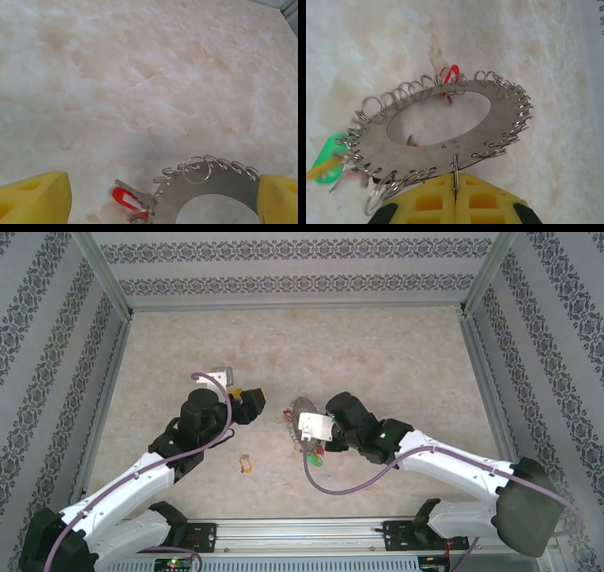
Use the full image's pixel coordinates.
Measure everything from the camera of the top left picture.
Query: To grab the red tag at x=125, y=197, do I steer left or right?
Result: That's left.
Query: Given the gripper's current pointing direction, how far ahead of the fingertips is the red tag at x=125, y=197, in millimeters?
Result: Estimated 137 millimeters.
